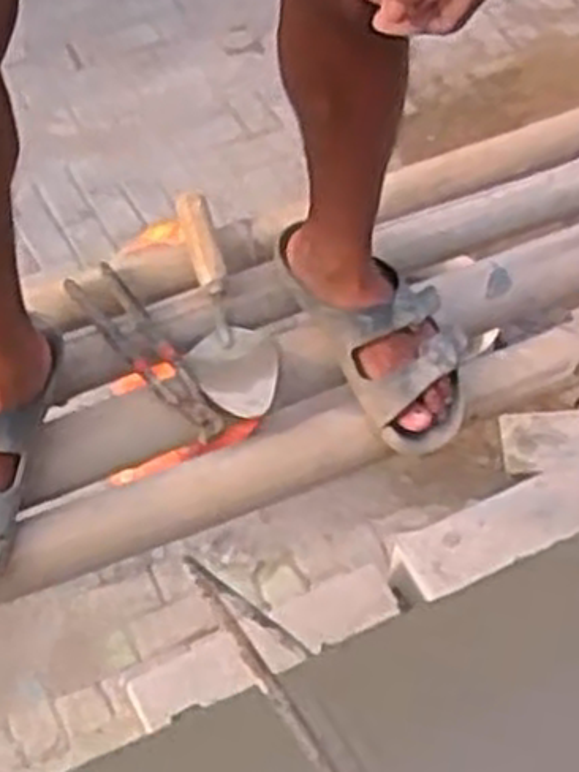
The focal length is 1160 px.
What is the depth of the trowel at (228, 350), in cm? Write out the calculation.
Edges: (177, 201), (274, 401)
Real size ≈ 22.1 cm
Size in pixels = sqrt((274 - 177)^2 + (401 - 201)^2) = 222 px
Distance = focal length * real size / size in pixels = 1160 * 22.1 / 222 = 115.5 cm
